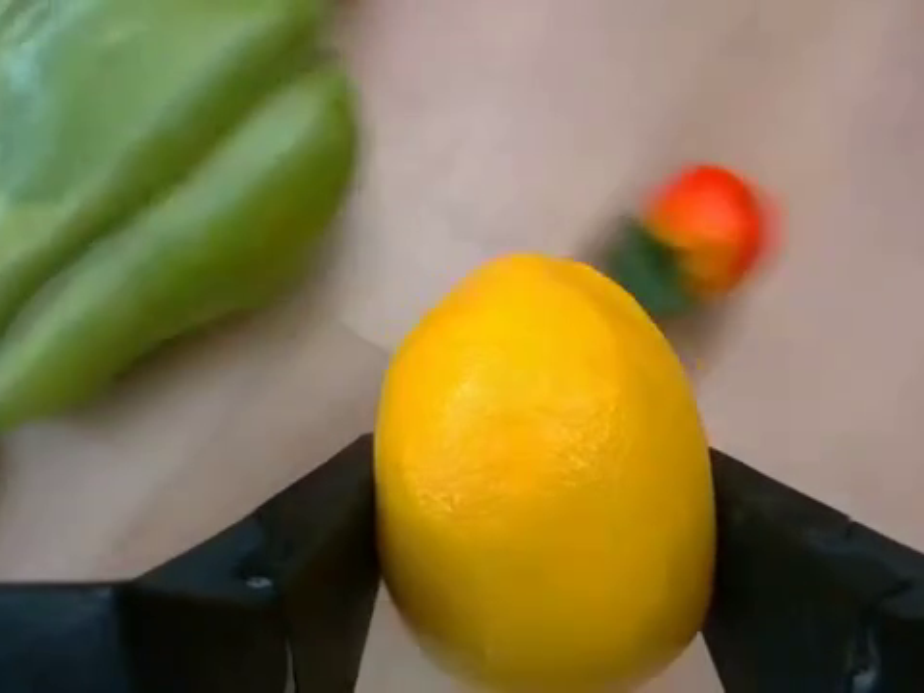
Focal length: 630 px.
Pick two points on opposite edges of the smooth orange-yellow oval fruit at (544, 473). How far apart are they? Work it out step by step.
Actual span: about 4.3 cm
Edge pixels: (378, 478), (709, 469)
Apparent span = sqrt((709 - 378)^2 + (478 - 469)^2) = 331 px
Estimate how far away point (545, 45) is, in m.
0.177
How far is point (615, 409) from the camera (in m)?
0.077
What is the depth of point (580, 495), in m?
0.074
